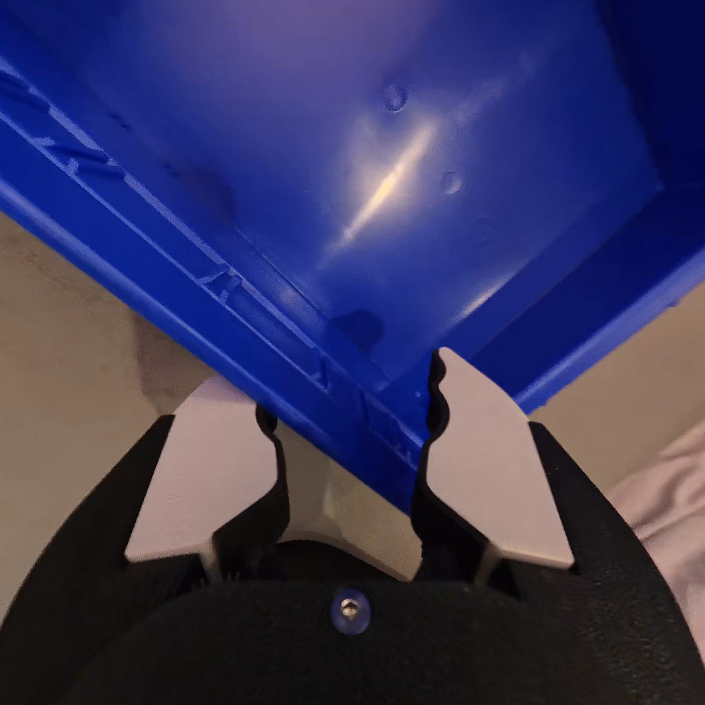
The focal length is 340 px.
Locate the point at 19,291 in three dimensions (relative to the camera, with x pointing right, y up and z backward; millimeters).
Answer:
(-159, 28, -167)

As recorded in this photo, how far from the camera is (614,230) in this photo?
0.648 feet

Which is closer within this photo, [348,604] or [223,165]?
[348,604]

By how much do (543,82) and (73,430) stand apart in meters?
0.302

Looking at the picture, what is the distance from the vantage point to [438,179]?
17.6 centimetres

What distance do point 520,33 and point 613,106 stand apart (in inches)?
2.30

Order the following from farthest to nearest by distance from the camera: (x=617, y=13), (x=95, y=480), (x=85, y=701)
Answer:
(x=95, y=480)
(x=617, y=13)
(x=85, y=701)

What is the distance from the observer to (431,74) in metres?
0.160

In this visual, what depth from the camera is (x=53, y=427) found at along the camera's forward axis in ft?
0.634

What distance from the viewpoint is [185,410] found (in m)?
0.092

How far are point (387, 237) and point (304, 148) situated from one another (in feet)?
0.184

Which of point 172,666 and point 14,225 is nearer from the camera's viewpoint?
point 172,666

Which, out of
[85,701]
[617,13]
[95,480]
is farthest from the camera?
[95,480]

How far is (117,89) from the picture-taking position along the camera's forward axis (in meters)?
0.147

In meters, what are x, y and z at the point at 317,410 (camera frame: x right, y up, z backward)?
(-0.011, -0.019, -0.110)

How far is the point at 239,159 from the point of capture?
0.161m

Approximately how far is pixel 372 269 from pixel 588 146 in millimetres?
124

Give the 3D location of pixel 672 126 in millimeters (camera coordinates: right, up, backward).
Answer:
(154, 108, -171)

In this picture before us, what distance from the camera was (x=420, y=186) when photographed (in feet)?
0.577

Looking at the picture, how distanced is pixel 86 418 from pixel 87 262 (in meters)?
0.158

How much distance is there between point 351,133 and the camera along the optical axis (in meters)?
0.164

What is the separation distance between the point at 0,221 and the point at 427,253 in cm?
19.9

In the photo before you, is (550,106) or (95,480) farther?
(95,480)
